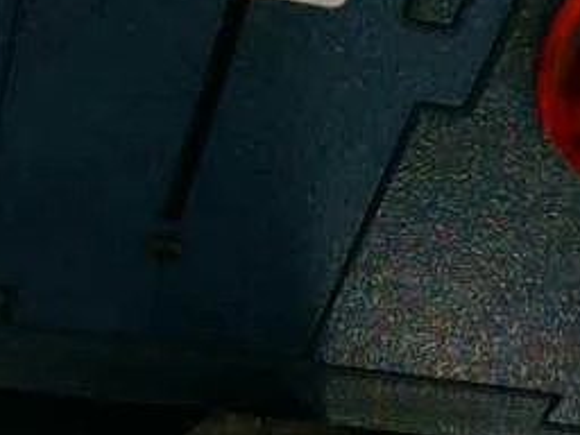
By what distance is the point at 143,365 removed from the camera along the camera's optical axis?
0.354 feet

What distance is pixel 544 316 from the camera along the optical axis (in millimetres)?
116

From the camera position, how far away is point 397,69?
0.093m

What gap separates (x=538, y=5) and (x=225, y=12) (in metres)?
0.029

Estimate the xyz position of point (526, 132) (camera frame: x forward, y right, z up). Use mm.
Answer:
(100, 23, 8)

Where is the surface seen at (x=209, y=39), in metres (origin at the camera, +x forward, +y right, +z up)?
(0.087, -0.007, 0.016)

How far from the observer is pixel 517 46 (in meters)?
0.094

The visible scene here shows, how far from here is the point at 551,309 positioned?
11.6 centimetres

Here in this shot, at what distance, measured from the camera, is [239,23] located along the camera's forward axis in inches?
3.42

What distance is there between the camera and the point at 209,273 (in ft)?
0.335

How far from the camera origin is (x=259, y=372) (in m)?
0.112

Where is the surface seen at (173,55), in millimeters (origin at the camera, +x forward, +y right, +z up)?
(87, -10, 14)

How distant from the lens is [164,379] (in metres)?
0.110

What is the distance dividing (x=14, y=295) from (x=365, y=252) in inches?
1.45

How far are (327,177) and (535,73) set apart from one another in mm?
22

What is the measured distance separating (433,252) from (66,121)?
0.042 m

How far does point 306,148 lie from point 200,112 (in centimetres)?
1.1
